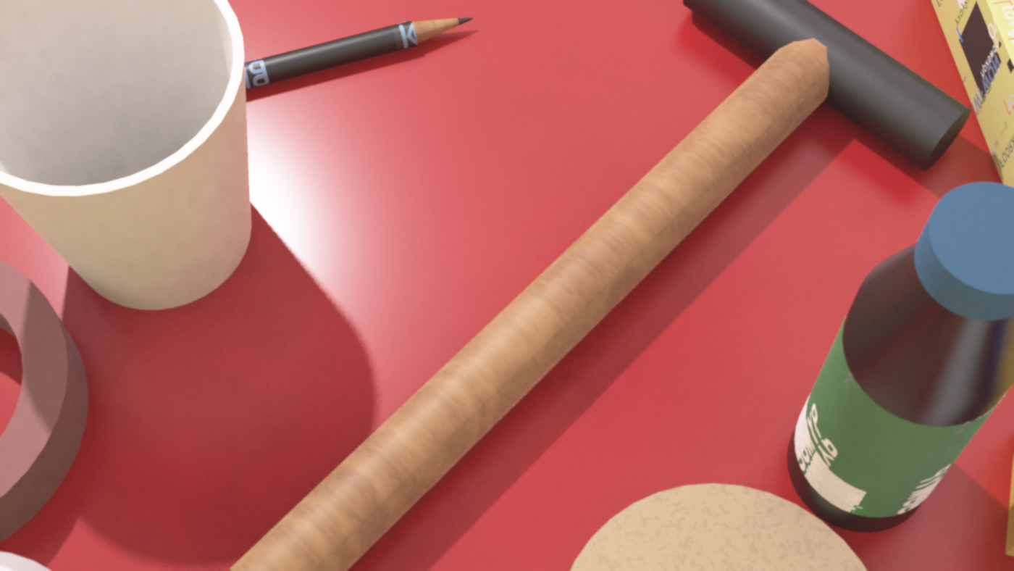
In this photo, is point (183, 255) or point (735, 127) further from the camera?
point (735, 127)

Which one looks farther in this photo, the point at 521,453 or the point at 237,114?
the point at 521,453

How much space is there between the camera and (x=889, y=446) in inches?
14.85

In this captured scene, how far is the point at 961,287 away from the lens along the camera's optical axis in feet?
1.037

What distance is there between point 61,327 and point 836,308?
0.256m

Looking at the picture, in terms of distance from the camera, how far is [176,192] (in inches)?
15.90

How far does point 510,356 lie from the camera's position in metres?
0.438

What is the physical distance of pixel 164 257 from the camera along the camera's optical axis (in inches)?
17.18

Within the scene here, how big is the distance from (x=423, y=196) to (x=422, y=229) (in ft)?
0.045

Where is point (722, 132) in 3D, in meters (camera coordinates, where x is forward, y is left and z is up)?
(0.478, -0.074, 0.052)

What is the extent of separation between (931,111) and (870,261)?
0.183ft

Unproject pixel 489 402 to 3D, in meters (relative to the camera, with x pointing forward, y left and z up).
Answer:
(0.434, 0.006, -0.037)

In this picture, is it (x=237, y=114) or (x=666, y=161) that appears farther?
(x=666, y=161)

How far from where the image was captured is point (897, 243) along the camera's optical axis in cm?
48.6

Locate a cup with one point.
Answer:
(122,122)

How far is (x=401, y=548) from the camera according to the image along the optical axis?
434 millimetres

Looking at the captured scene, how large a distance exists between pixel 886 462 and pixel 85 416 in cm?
25.3

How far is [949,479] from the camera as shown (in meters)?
0.444

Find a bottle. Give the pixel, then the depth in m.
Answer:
(912,367), 0.344 m
